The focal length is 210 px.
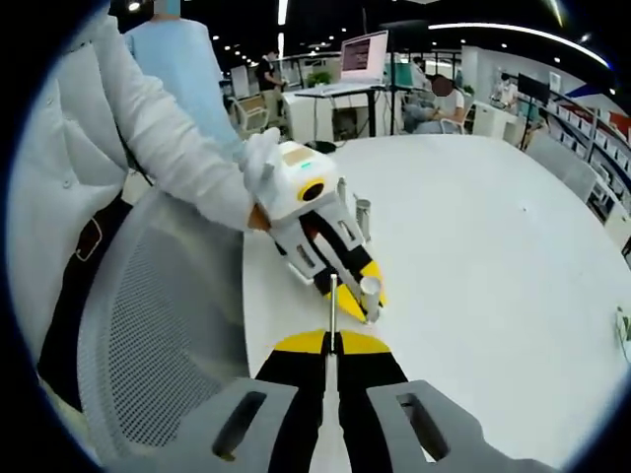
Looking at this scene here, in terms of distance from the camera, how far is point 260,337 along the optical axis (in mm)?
209

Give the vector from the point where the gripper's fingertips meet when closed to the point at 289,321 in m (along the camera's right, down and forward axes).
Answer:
(-0.047, 0.032, 0.096)

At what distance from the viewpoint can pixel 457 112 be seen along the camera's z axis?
150.5cm

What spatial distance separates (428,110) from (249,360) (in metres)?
2.476

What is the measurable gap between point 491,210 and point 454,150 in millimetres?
330

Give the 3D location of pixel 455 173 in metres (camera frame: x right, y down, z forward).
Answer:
(0.321, -0.164, 0.429)

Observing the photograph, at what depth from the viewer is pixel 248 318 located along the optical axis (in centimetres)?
22.6

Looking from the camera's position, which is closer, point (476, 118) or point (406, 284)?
point (406, 284)

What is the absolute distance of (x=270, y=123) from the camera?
2.953 m

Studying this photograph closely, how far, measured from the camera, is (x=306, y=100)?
1669 millimetres

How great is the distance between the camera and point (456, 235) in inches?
11.40

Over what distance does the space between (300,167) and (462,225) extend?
29.7 cm

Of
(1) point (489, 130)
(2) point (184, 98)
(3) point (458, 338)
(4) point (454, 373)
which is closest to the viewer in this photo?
(4) point (454, 373)

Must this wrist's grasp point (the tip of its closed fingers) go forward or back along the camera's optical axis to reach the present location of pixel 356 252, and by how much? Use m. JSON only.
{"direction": "forward", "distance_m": 0.086}

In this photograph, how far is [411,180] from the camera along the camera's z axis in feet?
1.351

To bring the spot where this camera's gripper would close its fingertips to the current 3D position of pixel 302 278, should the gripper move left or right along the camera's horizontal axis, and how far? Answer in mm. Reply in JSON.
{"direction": "left", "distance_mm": 28}

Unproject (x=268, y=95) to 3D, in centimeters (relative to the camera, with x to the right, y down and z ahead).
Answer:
(-95.5, -237.2, 272.0)

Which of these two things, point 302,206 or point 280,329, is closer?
point 302,206

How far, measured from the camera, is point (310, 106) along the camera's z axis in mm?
1708

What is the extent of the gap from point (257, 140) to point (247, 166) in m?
0.023

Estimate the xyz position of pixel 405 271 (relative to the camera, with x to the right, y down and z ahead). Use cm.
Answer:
(10.2, 4.1, 25.4)

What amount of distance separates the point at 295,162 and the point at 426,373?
233 millimetres

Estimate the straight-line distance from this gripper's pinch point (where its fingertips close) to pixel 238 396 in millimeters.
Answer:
87

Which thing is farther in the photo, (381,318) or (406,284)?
(406,284)

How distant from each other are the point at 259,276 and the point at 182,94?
0.504m

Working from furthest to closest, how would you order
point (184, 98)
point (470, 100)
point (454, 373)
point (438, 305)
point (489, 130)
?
point (489, 130), point (470, 100), point (184, 98), point (438, 305), point (454, 373)

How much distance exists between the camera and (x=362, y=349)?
0.279 ft
